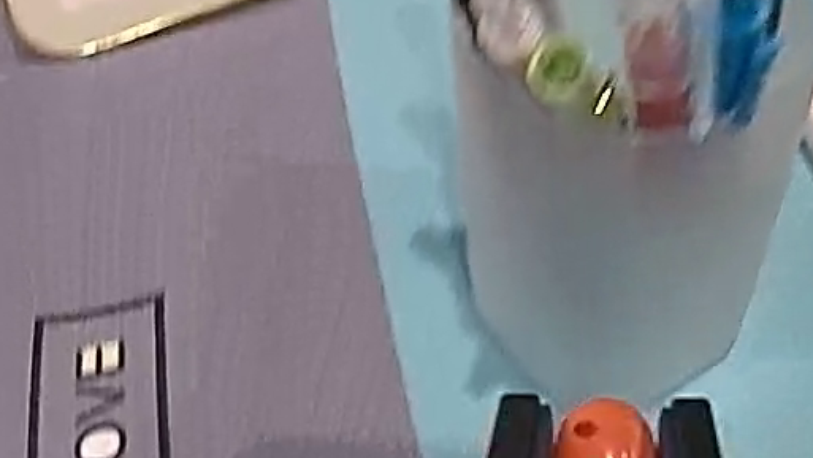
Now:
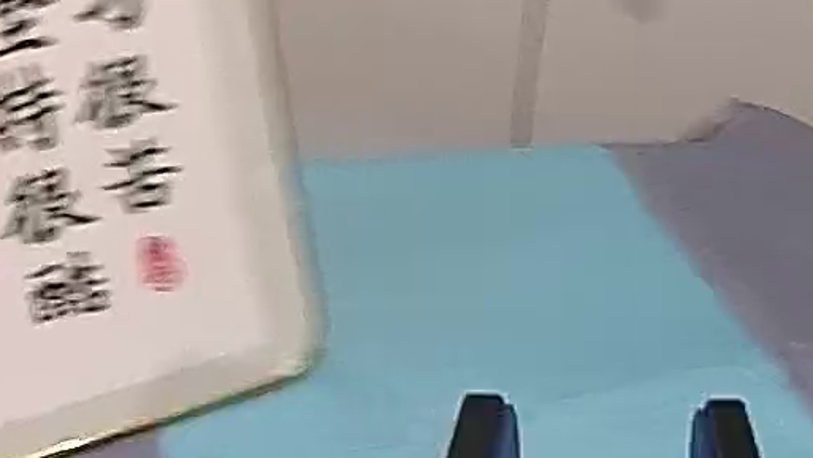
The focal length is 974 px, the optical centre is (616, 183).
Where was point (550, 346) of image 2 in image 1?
out of view
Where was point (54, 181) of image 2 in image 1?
out of view
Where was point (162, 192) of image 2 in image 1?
out of view
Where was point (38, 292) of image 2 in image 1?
out of view
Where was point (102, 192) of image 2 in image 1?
out of view
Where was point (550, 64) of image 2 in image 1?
out of view
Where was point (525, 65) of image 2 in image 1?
out of view
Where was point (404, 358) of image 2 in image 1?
out of view
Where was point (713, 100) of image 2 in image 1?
out of view
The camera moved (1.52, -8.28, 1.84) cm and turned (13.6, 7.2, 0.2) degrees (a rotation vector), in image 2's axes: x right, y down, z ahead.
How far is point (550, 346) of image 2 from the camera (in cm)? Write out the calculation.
Same point in image 1: out of view, so can't triangulate
Depth ≈ 40.0 cm
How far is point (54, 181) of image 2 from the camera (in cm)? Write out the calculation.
Same point in image 1: out of view, so can't triangulate
Depth ≈ 29.2 cm
